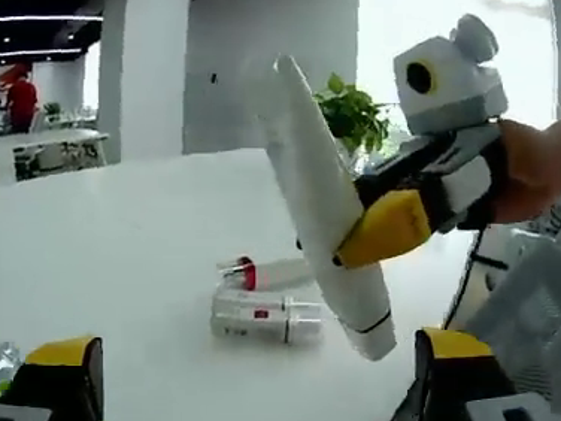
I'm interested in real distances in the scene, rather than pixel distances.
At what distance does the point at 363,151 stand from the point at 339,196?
1158 millimetres

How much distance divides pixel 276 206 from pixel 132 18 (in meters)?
2.55

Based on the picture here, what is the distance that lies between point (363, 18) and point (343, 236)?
2857 millimetres

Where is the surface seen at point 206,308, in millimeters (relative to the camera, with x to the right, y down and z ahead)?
(-89, 121, 369)

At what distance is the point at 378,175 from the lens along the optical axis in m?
0.21

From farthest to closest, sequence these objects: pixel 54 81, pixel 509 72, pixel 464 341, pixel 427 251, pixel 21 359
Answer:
1. pixel 54 81
2. pixel 509 72
3. pixel 427 251
4. pixel 21 359
5. pixel 464 341

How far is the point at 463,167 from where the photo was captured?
14.7 centimetres

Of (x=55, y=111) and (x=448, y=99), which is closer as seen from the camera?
(x=448, y=99)

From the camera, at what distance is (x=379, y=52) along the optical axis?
2.36m

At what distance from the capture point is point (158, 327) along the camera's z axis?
321 mm

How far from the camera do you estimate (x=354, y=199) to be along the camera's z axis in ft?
0.49

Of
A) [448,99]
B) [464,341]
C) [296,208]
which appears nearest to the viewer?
[464,341]

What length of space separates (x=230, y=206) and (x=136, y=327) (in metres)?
0.45

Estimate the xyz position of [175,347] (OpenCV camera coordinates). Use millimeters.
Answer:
(-108, 145, 297)

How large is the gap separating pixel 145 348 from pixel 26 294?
205 millimetres

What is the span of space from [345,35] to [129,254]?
268.9 centimetres

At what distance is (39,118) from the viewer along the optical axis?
2.55 m

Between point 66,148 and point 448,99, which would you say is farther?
point 66,148

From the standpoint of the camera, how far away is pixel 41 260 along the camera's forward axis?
15.72 inches

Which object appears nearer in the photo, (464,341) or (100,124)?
(464,341)

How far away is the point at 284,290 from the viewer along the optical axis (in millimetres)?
425

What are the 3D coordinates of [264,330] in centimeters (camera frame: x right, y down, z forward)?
(-1.5, 12.9, 32.1)

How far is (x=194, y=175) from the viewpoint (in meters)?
1.01
